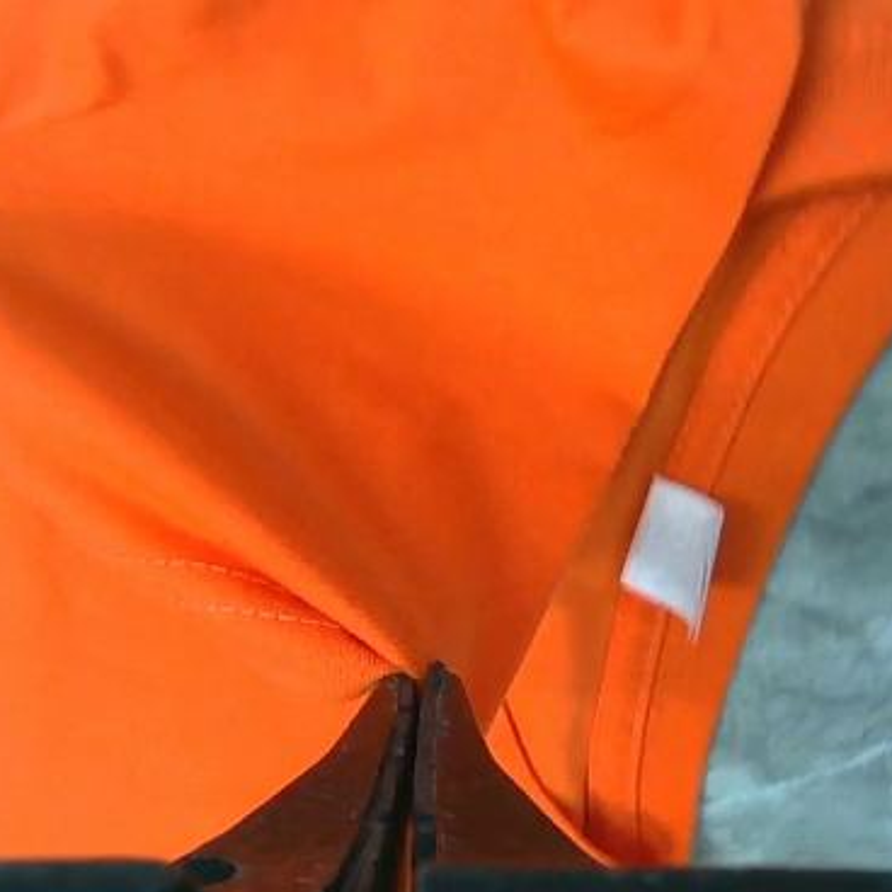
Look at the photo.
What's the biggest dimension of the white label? 2.7 cm
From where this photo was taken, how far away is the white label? 21.5 cm
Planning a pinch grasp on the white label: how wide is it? 1.8 cm
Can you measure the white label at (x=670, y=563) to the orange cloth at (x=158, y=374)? 11.8 cm
